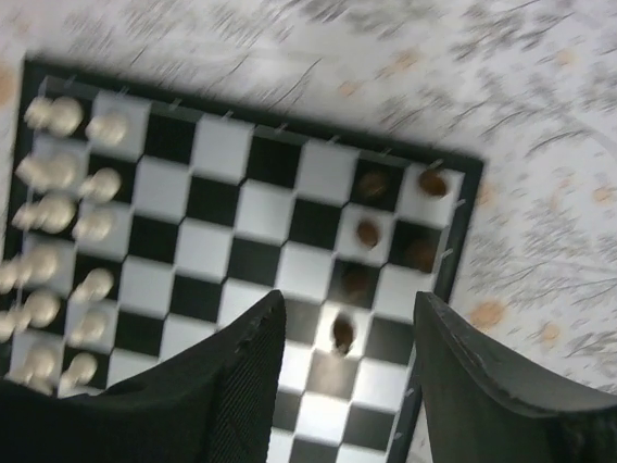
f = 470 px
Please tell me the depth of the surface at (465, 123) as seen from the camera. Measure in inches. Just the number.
11.3
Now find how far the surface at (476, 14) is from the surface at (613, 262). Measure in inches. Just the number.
7.1
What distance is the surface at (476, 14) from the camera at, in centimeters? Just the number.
27.7
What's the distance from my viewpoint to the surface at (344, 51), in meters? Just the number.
0.289
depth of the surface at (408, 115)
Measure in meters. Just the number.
0.290
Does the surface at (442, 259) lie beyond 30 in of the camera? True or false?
false
